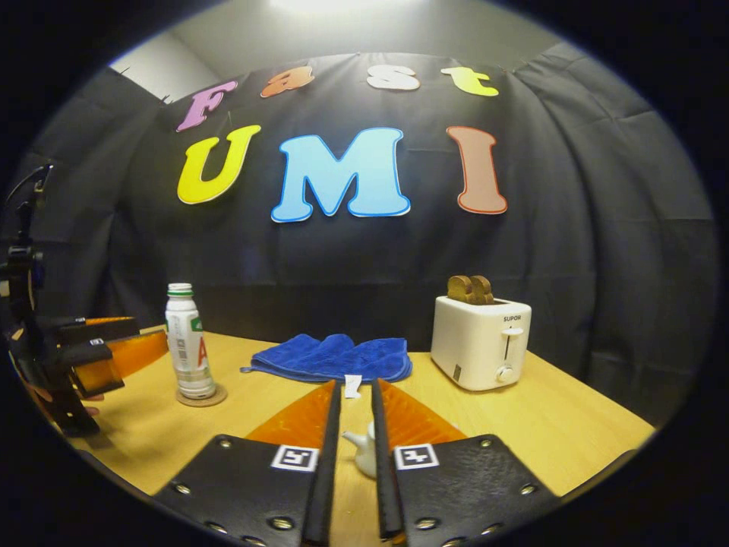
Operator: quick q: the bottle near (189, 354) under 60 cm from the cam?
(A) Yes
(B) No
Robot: (A) Yes
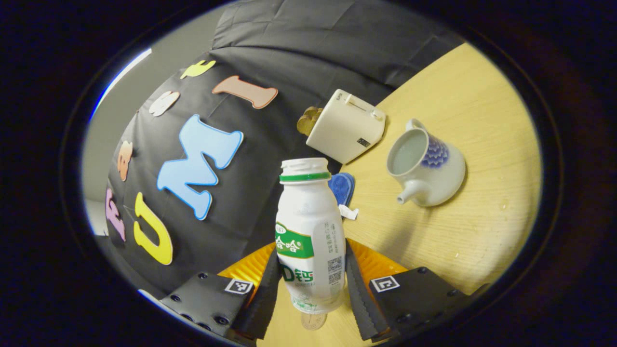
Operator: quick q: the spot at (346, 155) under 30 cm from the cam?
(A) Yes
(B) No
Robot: (B) No
